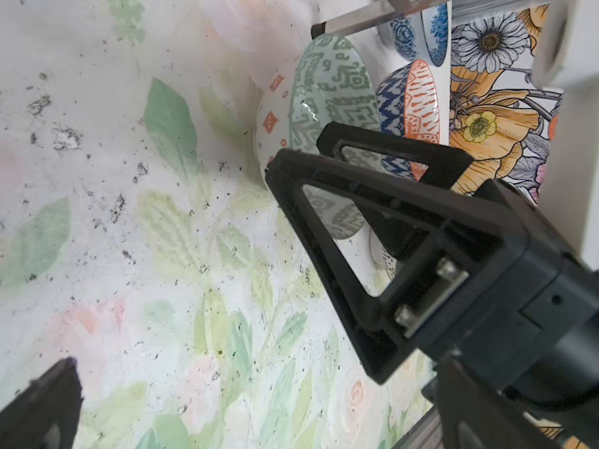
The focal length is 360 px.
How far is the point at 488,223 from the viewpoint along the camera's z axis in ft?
0.375

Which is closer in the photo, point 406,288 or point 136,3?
point 406,288

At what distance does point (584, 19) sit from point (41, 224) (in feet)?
0.674

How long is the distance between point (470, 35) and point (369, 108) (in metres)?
0.663

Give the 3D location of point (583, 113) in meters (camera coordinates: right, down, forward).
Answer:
(0.099, -0.038, 0.136)

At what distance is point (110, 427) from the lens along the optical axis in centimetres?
17.1

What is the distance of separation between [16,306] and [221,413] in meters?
0.139

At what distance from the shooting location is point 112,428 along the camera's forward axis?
172mm

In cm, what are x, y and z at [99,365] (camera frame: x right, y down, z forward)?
(-9.1, 5.8, 16.4)

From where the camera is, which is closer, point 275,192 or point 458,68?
point 275,192

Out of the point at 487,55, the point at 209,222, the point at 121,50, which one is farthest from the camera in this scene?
the point at 487,55

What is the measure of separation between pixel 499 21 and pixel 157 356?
33.88 inches

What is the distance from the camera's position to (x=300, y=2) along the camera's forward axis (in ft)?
0.910

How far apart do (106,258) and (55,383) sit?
8.7cm

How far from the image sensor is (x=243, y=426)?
250 millimetres

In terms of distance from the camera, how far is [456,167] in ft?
0.646

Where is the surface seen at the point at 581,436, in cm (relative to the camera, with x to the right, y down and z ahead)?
(10.4, 7.2, 16.1)

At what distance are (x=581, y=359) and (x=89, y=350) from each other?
19.1 centimetres

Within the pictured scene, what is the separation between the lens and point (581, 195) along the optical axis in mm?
140

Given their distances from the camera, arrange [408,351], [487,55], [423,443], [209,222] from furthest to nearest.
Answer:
[487,55] > [423,443] > [209,222] > [408,351]

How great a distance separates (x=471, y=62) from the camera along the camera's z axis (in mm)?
769

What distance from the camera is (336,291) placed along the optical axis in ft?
0.465

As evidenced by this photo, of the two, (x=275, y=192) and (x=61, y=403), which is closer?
(x=61, y=403)
